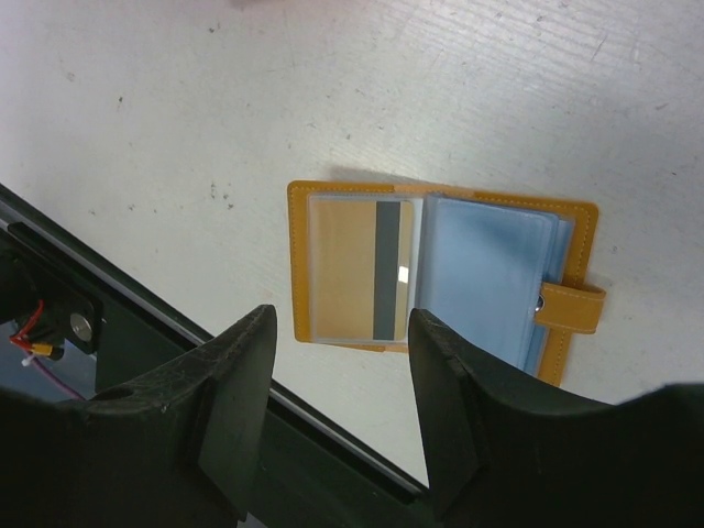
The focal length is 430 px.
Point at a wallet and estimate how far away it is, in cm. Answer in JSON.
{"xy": [495, 263], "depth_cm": 21.5}
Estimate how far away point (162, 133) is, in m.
0.302
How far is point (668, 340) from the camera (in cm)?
20.7
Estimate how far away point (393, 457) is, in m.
0.308
